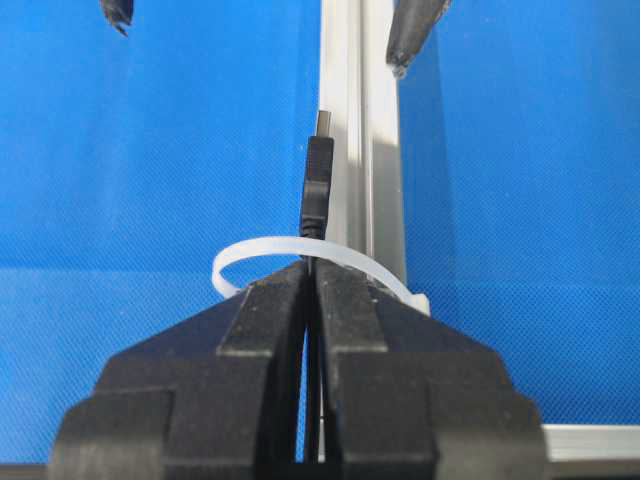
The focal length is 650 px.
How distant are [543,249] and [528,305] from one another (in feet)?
0.077

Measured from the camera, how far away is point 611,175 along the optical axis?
25.0cm

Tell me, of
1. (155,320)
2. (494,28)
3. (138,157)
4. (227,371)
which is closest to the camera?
(227,371)

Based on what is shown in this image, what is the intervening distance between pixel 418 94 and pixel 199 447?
0.226 metres

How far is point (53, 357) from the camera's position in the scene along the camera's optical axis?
0.718ft

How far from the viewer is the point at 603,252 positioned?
0.771 ft

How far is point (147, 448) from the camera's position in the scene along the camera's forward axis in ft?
0.219

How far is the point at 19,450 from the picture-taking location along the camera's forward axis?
205 mm

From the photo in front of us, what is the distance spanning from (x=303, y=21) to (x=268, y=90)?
41 mm

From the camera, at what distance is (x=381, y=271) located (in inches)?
6.77

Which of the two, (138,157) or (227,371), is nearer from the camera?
(227,371)

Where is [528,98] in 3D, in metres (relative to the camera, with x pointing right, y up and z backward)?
(0.088, 0.062, -0.268)

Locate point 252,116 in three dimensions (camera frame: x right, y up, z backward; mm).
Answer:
(-26, 54, -264)

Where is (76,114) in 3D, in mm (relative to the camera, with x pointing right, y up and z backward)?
(-98, 55, -266)

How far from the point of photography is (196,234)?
240mm

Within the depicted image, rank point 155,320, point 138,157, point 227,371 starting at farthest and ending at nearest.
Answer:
point 138,157, point 155,320, point 227,371

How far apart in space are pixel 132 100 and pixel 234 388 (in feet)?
0.717

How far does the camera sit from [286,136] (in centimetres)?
26.0

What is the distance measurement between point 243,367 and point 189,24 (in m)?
0.242

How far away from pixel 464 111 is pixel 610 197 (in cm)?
6.6

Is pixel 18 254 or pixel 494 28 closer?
pixel 18 254

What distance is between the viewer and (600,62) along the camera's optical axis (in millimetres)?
276

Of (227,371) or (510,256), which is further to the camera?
(510,256)
